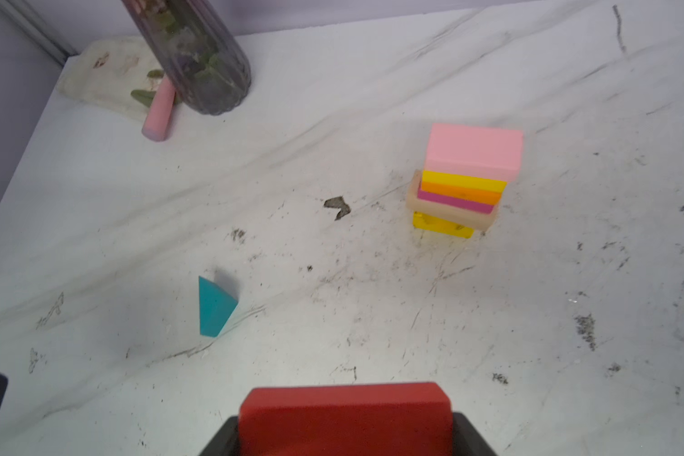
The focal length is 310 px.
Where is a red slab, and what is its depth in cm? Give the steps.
Location: (341, 450)
Opposite edges: (240, 453), (451, 446)
Size in pixels = √((451 − 240)² + (453 − 446)²) = 211 px
Actual size ≈ 5.8 cm
Depth = focal length × actual size ÷ size in pixels = 310 × 5.8 ÷ 211 = 8.5 cm
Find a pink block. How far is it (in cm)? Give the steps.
Location: (477, 152)
Opposite edges: (428, 144), (520, 157)
Size in pixels = √((520 − 428)² + (157 − 144)²) = 93 px
Actual size ≈ 6.0 cm
Depth = focal length × actual size ÷ size in pixels = 310 × 6.0 ÷ 93 = 20.0 cm
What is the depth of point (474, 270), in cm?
29.5
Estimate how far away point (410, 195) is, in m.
0.270
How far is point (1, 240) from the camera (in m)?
0.434
